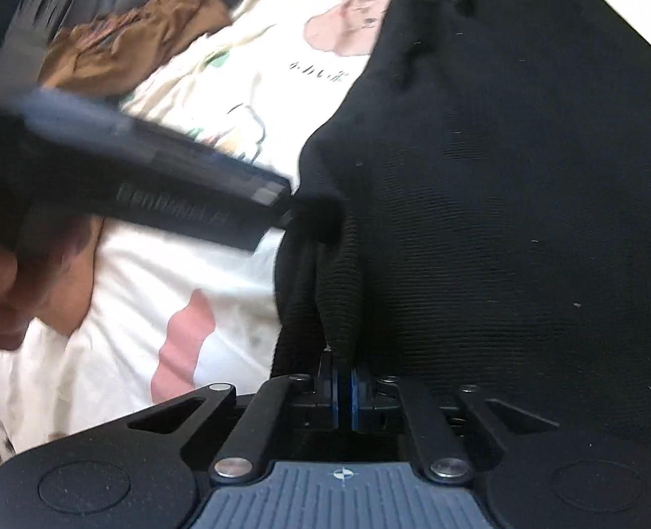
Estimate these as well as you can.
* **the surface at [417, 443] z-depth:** 6.3 cm
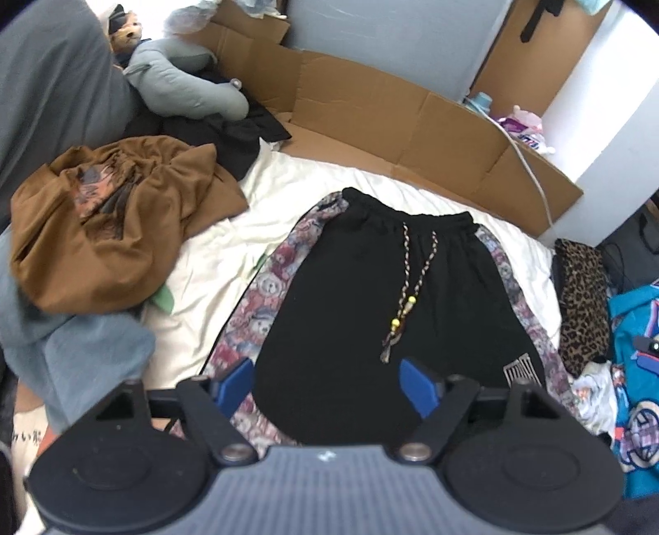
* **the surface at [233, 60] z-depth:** 53.7 cm
